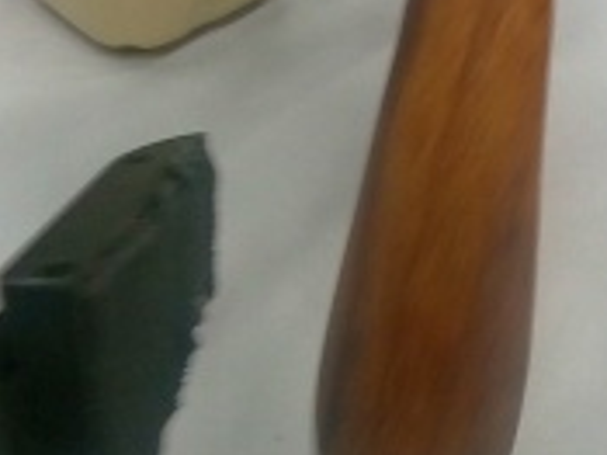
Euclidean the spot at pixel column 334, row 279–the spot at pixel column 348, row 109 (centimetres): 6.8
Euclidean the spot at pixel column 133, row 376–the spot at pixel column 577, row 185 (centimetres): 18.8
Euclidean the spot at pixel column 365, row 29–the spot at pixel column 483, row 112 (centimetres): 20.1
